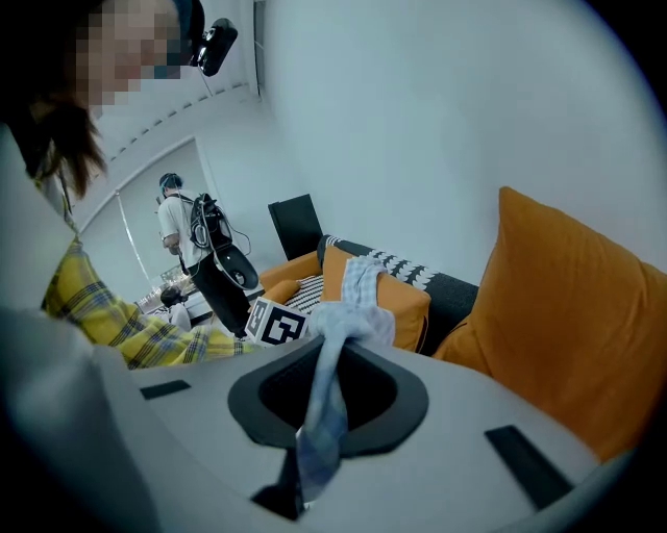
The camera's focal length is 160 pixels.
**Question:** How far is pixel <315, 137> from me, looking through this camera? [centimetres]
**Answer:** 74.1 centimetres

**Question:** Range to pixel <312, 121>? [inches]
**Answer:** 26.6 inches

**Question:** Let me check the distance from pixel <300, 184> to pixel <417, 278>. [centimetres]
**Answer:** 146.6 centimetres

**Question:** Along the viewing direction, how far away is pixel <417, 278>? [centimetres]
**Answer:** 40.2 centimetres

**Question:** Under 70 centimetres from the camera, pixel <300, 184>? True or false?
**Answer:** False

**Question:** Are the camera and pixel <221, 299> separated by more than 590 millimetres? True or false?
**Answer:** True

